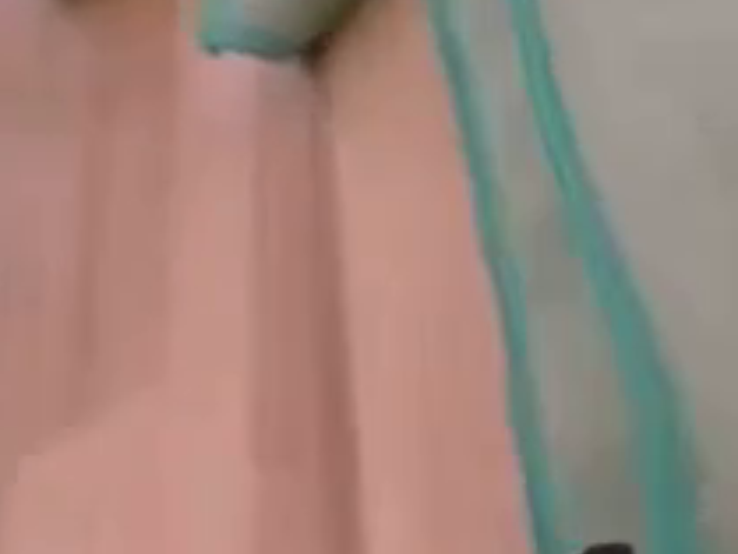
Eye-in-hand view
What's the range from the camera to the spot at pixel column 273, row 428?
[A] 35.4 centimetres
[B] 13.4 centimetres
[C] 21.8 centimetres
C
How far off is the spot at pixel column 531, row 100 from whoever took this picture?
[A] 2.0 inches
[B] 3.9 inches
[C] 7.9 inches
C
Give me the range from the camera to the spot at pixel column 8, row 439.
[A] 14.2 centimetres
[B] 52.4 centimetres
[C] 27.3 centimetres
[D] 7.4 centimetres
C
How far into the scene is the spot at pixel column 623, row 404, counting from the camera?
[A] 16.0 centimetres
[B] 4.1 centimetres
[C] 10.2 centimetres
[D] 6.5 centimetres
A
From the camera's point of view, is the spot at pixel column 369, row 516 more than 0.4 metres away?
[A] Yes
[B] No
B
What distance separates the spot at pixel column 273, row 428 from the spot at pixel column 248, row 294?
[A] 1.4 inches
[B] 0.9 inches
A
